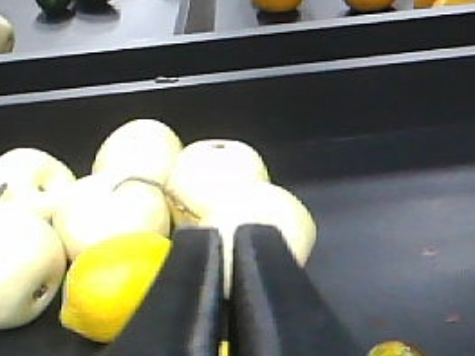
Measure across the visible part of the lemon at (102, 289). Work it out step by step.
Physical size: about 7.0 cm
Opposite edges: (79, 332), (134, 233)
Size in pixels = sqrt((134 - 79)^2 + (332 - 233)^2) = 113 px
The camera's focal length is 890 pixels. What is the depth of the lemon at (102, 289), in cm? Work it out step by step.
Depth = focal length * physical size / size in pixels = 890 * 7.0 / 113 = 55.1 cm
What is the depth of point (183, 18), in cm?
109.9
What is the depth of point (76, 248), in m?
0.615
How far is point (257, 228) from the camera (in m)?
0.115
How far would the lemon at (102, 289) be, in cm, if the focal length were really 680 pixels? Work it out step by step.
Depth = focal length * physical size / size in pixels = 680 * 7.0 / 113 = 42.1 cm
